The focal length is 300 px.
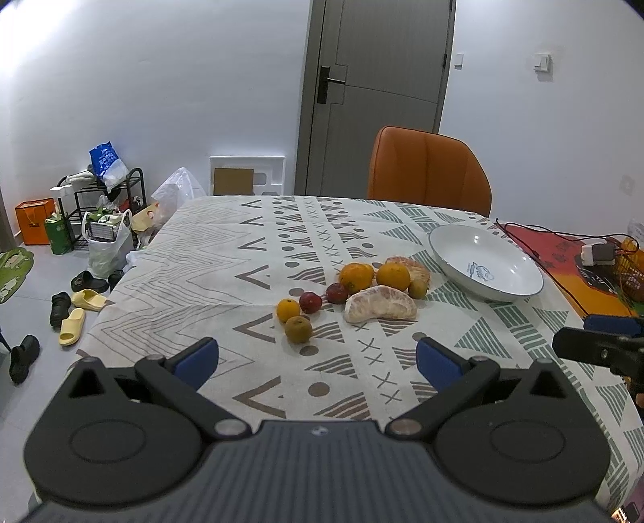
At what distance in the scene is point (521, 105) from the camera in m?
0.959

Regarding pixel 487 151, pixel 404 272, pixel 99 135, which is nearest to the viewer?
pixel 404 272

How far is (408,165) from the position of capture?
0.855 meters

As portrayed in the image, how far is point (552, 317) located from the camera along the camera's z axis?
1.175 ft

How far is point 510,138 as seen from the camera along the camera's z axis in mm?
1074

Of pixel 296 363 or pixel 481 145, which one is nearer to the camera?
pixel 296 363

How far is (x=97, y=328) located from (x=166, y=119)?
1.685 meters

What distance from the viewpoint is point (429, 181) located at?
0.910 metres

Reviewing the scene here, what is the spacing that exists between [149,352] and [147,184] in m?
1.811

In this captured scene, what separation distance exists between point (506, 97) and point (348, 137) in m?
0.962

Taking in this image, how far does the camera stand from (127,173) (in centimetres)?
148.8

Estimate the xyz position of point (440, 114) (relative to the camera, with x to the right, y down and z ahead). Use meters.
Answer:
(0.787, -1.001, 1.641)

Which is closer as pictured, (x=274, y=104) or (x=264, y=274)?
(x=264, y=274)

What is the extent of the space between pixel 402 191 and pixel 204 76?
53.65 inches

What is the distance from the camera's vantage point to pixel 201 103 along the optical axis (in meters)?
1.463

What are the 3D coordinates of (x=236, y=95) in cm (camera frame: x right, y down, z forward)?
(-47.8, -99.8, 147.0)

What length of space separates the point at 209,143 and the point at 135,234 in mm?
709

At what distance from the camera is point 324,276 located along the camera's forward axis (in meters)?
0.384

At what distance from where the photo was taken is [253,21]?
122.9cm

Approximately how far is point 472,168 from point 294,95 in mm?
1133

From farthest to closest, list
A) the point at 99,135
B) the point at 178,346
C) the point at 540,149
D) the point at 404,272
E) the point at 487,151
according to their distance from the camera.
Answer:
the point at 99,135 > the point at 487,151 > the point at 540,149 > the point at 404,272 > the point at 178,346

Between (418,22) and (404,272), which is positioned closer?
(404,272)

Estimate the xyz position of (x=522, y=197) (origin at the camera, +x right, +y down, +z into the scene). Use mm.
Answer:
(889, -309, 1061)
